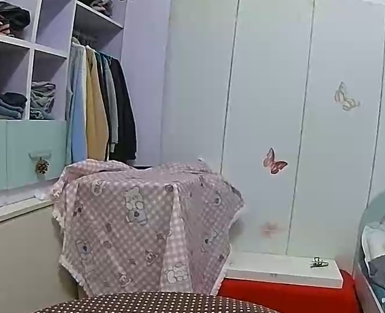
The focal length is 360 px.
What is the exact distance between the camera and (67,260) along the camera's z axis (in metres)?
1.26

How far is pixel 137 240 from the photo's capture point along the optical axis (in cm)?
123.2

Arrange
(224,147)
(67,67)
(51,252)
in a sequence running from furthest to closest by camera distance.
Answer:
(224,147), (67,67), (51,252)

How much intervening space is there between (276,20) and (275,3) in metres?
0.10

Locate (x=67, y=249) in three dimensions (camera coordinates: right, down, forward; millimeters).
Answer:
(-475, 324, 1268)

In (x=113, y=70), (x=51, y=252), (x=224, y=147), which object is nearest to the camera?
(x=51, y=252)

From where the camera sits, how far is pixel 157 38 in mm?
1877

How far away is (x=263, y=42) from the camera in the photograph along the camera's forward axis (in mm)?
1814

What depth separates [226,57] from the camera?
1.86 m

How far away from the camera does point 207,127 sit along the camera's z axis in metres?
1.90

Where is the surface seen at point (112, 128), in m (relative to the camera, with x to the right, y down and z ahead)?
(-0.373, -0.141, 1.669)

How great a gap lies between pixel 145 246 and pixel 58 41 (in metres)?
0.95

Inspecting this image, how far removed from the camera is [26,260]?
1085 mm

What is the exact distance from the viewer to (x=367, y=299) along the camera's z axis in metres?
1.36

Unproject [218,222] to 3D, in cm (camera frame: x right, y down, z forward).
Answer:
(11.3, 28.9, 157.9)

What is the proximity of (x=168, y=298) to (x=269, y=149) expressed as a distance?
1.32 m

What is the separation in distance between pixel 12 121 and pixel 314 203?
1444 mm

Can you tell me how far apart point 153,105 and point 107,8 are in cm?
59.6

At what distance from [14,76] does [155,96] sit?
2.643 feet

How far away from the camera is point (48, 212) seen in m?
1.21

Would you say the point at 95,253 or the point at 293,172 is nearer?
the point at 95,253

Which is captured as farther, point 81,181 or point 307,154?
point 307,154
